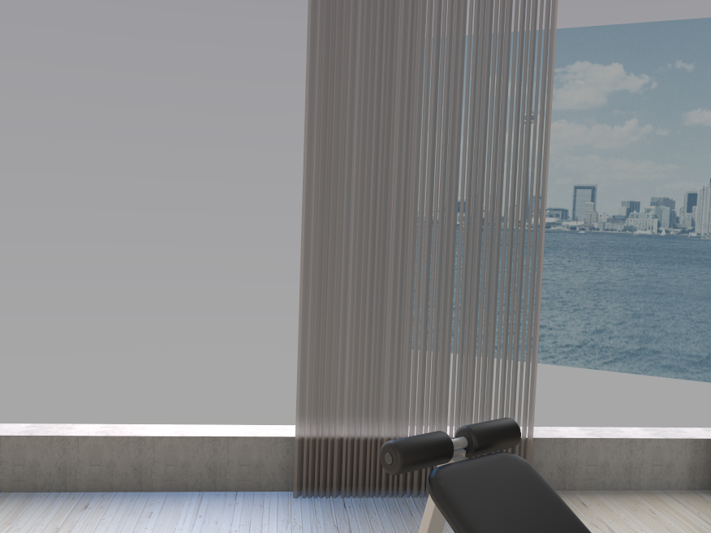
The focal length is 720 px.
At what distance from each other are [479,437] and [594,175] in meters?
31.1

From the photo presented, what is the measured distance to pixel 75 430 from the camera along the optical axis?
330cm

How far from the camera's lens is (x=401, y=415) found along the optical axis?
332cm

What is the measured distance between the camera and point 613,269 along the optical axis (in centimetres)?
3083

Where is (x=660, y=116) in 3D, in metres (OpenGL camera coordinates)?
(12.58, 6.19, -29.81)

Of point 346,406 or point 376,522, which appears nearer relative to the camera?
point 376,522

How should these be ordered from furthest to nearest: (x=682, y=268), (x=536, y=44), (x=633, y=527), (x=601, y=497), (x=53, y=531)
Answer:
(x=536, y=44) > (x=682, y=268) > (x=601, y=497) > (x=633, y=527) > (x=53, y=531)

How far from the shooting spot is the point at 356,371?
329cm

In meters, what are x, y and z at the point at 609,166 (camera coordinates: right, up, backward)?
(10.83, 4.25, -30.71)

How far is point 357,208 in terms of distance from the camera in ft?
10.5

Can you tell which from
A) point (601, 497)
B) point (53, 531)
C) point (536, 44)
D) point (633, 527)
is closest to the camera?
point (53, 531)

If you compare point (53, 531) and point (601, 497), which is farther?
point (601, 497)

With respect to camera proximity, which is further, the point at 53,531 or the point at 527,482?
the point at 53,531

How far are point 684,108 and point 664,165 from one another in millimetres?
2406

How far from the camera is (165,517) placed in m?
3.01

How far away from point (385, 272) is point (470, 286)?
40 centimetres

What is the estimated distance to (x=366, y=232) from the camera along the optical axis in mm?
3232

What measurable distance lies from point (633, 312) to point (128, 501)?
30288mm

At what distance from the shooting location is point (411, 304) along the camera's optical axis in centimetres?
327

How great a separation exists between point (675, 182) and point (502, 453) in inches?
1216

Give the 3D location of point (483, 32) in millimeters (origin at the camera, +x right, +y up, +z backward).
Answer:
(569, 1039, -3217)

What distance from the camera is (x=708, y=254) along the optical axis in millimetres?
29299

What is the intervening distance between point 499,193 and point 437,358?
804 mm
